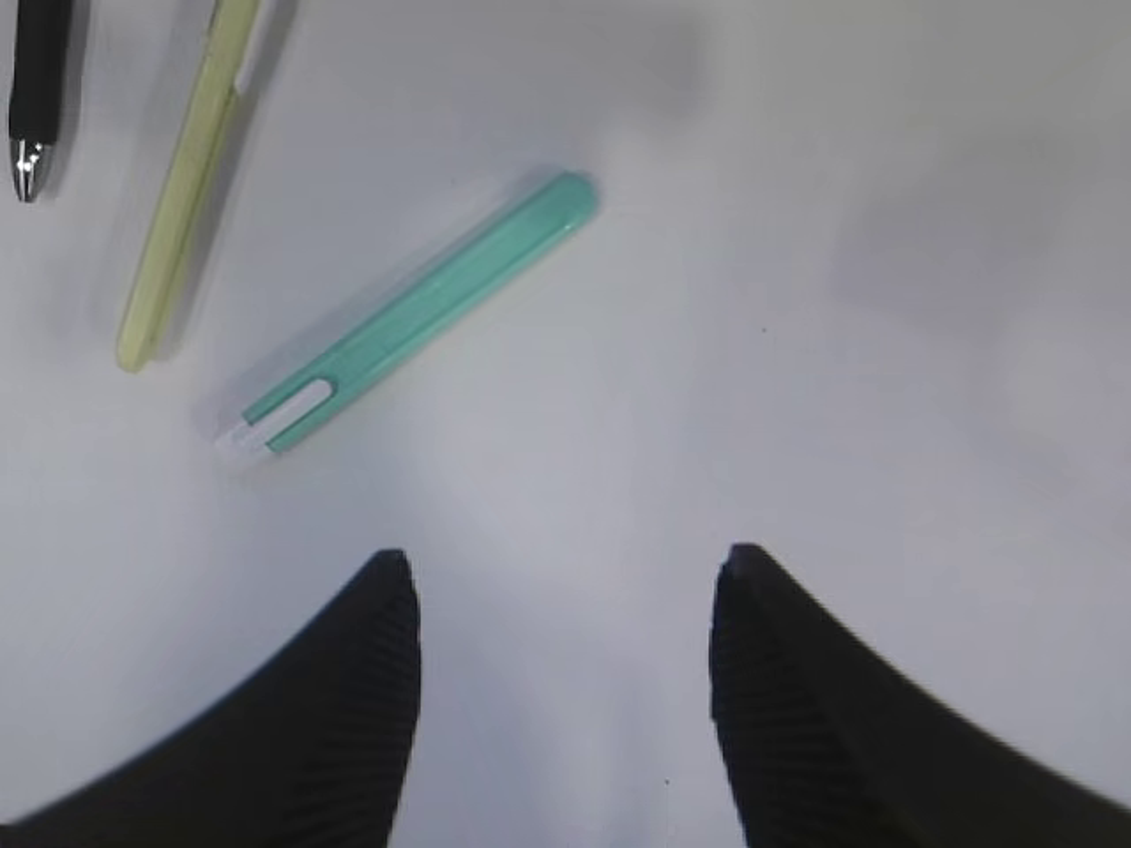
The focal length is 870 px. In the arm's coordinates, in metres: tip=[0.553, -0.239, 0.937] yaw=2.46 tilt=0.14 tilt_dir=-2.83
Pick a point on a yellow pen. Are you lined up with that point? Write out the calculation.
Yellow pen: pixel (184, 184)
Where the gripper would land: (513, 330)
Offset right in the image ≈ -0.086 m
Offset up in the image ≈ 0.042 m
Image right, in the arm's axes = (cos(yaw), sin(yaw)) = (cos(2.46), sin(2.46)) = (-0.777, 0.630)
Image up, in the arm's axes = (-sin(yaw), cos(yaw)) = (-0.630, -0.777)
Move = offset right × image right + offset up × image up = -0.086 × (-0.777, 0.630) + 0.042 × (-0.630, -0.777) = (0.040, -0.087) m
New position = tip + move = (0.553, -0.239) + (0.040, -0.087) = (0.593, -0.326) m
Length of the move = √(0.040² + (-0.087)²) = 0.096 m
Lined up (within 0.02 m)? 0.096 ≥ 0.02, so no
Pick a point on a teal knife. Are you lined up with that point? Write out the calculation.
Teal knife: pixel (416, 315)
Where the gripper would land: (513, 330)
Offset right in the image ≈ -0.028 m
Offset up in the image ≈ 0.007 m
Image right, in the arm's axes = (cos(yaw), sin(yaw)) = (cos(2.46), sin(2.46)) = (-0.777, 0.630)
Image up, in the arm's axes = (-sin(yaw), cos(yaw)) = (-0.630, -0.777)
Move = offset right × image right + offset up × image up = -0.028 × (-0.777, 0.630) + 0.007 × (-0.630, -0.777) = (0.017, -0.023) m
New position = tip + move = (0.553, -0.239) + (0.017, -0.023) = (0.570, -0.262) m
Length of the move = √(0.017² + (-0.023)²) = 0.029 m
Lined up (within 0.02 m)? 0.029 ≥ 0.02, so no
